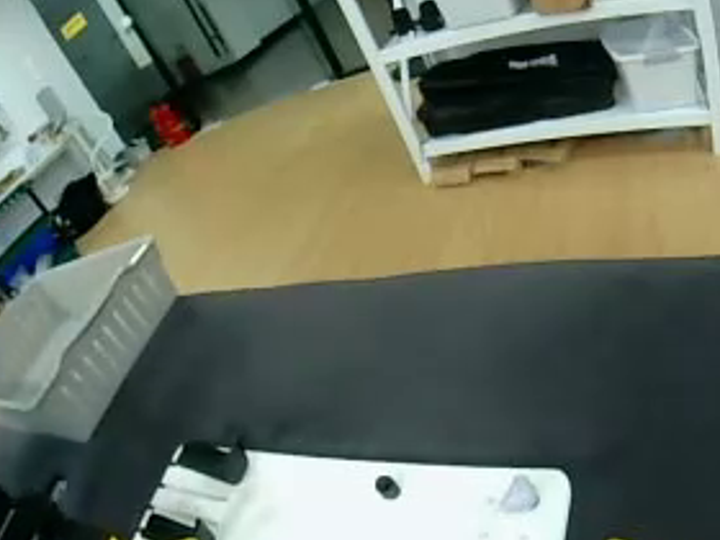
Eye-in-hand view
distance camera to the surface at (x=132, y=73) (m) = 4.17
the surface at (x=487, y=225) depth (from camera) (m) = 1.78
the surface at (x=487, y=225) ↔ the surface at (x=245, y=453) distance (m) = 1.54
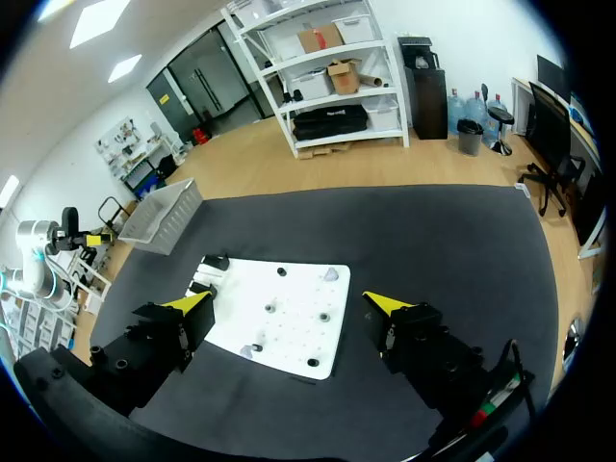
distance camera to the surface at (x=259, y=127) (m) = 3.31
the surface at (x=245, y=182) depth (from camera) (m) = 2.13
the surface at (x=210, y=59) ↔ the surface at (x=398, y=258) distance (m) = 4.19
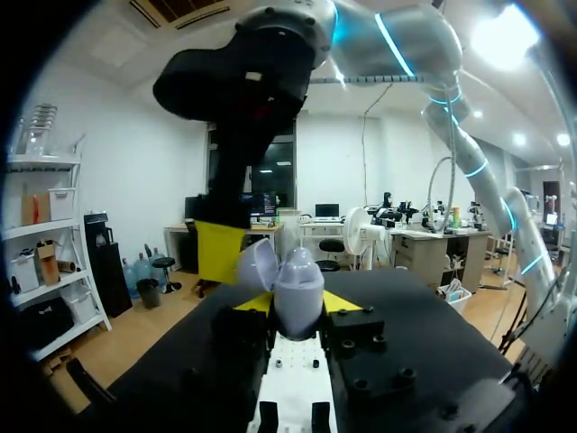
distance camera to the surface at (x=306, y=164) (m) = 2.84
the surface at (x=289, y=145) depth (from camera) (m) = 2.95
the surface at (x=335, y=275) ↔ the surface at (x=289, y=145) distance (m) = 2.72
